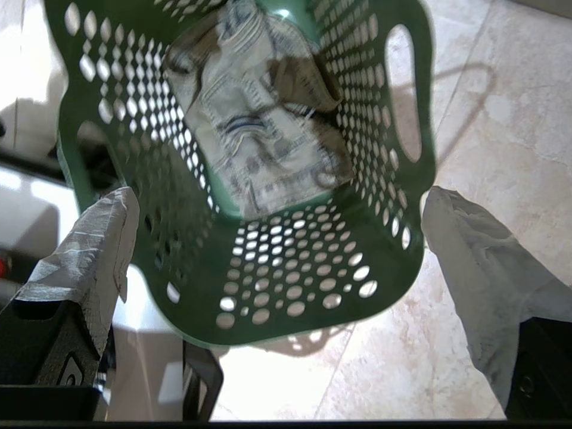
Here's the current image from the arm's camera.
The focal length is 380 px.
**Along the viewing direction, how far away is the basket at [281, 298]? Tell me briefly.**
The basket at [281, 298] sits about 44.8 cm away.

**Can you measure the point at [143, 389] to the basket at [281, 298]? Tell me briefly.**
Roughly 23.7 cm.

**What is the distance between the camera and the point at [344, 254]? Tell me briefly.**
Depth: 49.4 cm.

